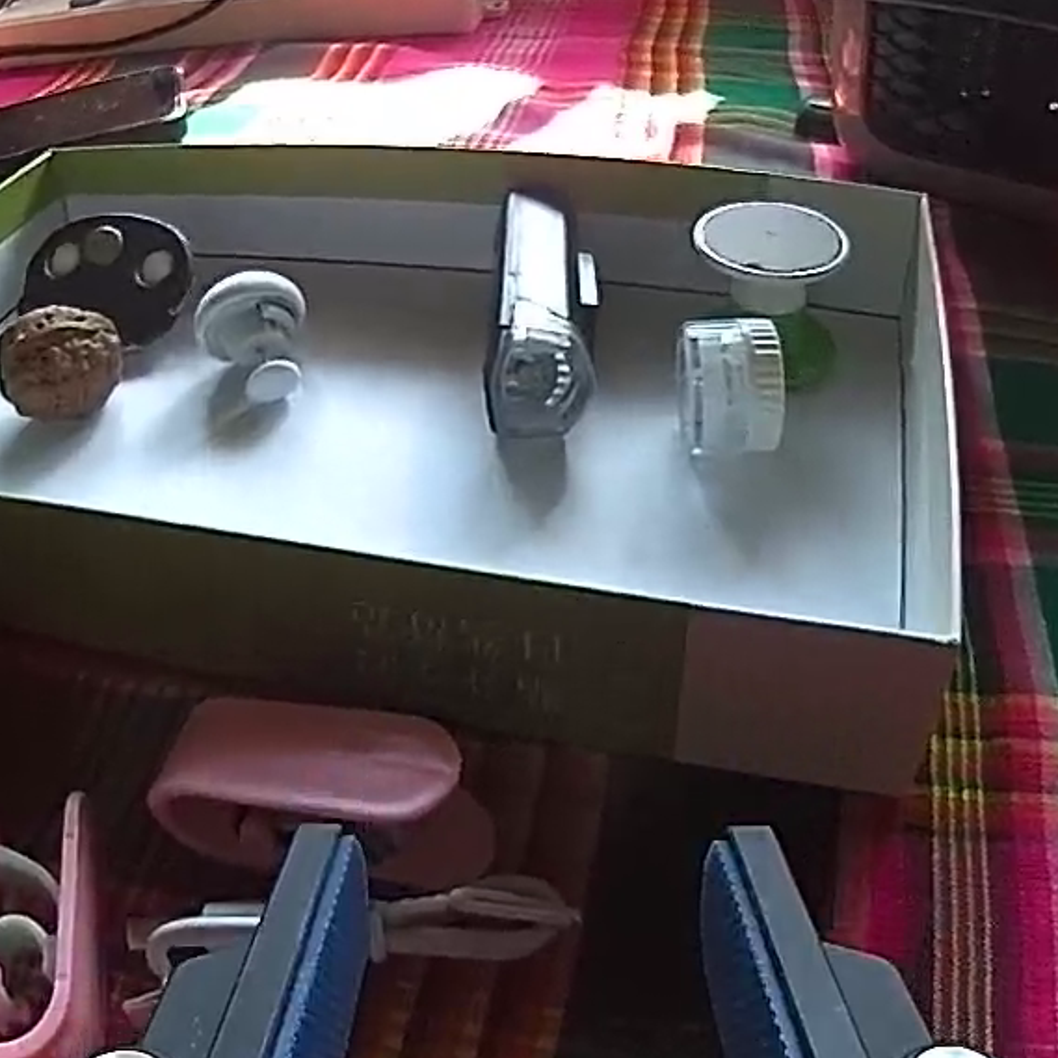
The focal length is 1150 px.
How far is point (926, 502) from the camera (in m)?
0.192
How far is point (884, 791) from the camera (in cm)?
17.2
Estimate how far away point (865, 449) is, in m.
0.232
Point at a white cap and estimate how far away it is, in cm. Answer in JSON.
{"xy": [733, 393], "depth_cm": 21.6}
